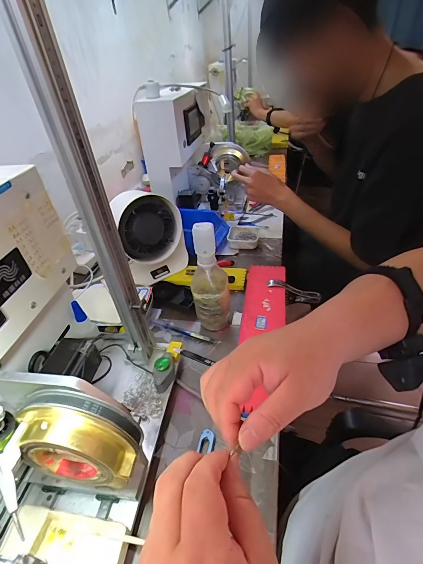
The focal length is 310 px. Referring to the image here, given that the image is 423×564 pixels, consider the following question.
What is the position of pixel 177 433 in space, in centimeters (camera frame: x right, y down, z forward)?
(-4.9, 22.0, 44.8)

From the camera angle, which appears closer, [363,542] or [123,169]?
[363,542]

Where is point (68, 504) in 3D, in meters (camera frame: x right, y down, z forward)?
(-0.174, 0.269, 0.374)

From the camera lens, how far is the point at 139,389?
19.14 inches

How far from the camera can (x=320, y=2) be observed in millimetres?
565

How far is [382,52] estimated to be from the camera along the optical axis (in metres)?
0.597

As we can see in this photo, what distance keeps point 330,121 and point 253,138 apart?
642mm

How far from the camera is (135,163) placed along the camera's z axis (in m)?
1.211

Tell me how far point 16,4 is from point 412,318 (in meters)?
0.441

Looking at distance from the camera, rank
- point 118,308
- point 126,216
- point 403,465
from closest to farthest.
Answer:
point 403,465, point 118,308, point 126,216

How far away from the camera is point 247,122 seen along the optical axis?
5.164 ft

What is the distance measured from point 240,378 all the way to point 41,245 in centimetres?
30.5

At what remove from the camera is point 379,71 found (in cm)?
68.5

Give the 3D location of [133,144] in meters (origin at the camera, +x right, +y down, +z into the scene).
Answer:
(-0.305, -0.535, 1.182)

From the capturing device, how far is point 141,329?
0.489 m

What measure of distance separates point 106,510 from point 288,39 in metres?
1.066

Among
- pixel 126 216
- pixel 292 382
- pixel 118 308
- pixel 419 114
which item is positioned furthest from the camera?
pixel 419 114

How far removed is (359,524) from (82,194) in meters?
0.414

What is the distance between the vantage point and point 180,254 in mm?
714

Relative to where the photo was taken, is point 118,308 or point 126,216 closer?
point 118,308

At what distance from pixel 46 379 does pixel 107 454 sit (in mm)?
89

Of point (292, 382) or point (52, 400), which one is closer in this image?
point (292, 382)

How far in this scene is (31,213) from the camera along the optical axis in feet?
1.206
